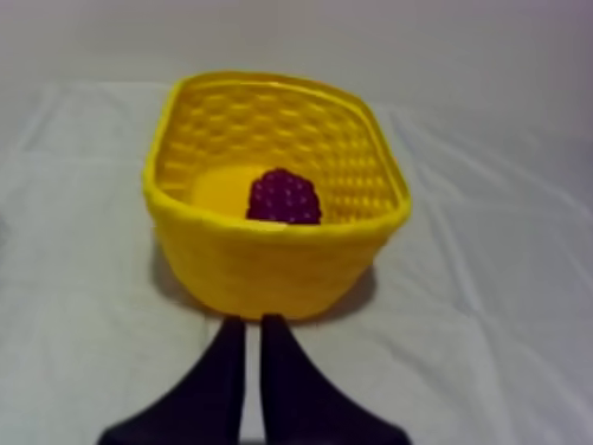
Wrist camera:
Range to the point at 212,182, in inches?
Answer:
17.6 in
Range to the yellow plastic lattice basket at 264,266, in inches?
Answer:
11.1 in
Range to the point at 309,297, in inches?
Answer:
12.5 in
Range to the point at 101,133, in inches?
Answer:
19.2 in
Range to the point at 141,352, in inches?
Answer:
11.8 in
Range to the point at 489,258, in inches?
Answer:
17.3 in
